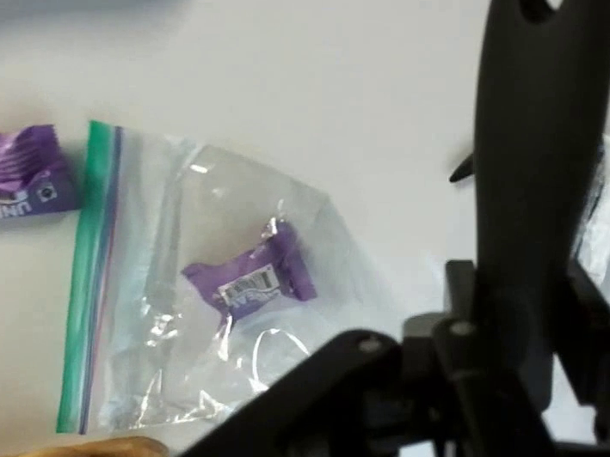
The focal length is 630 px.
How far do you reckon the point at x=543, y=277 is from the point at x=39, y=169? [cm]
24.3 centimetres
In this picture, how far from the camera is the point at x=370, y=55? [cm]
31.4 centimetres
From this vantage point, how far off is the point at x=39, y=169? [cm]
30.8 centimetres
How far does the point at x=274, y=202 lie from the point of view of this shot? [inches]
13.6 inches
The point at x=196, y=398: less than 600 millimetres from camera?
yes
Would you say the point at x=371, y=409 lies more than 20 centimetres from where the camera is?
no
